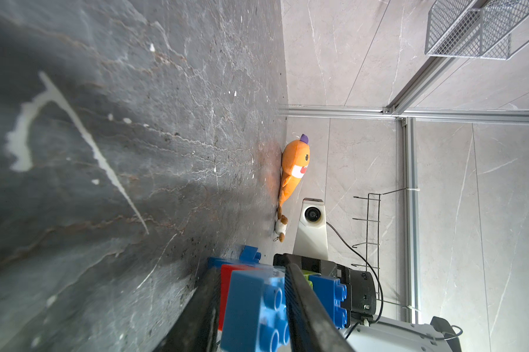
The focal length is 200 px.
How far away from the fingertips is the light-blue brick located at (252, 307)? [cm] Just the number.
1.6
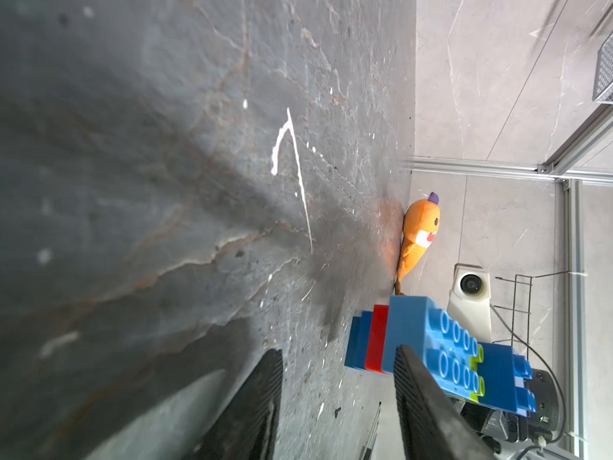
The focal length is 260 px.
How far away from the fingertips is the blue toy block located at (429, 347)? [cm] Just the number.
6.4
